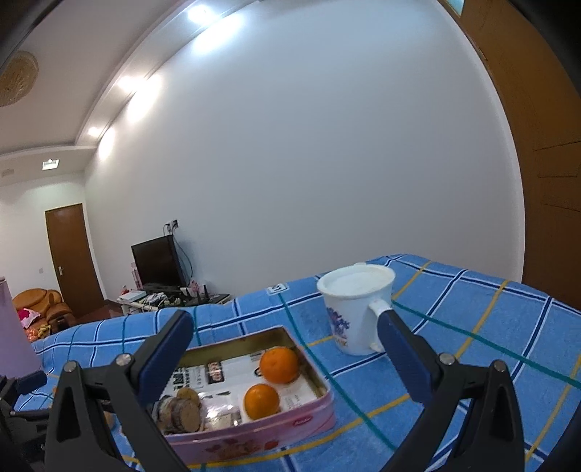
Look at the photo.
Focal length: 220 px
which of the point at [432, 326] and the point at [357, 434] does the camera see from farther away
the point at [432, 326]
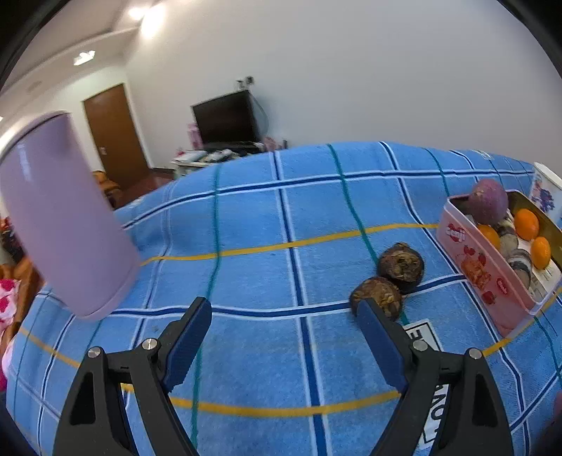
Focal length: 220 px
which of the point at [333, 317] and the point at [143, 268] does the camera see from farther away
the point at [143, 268]
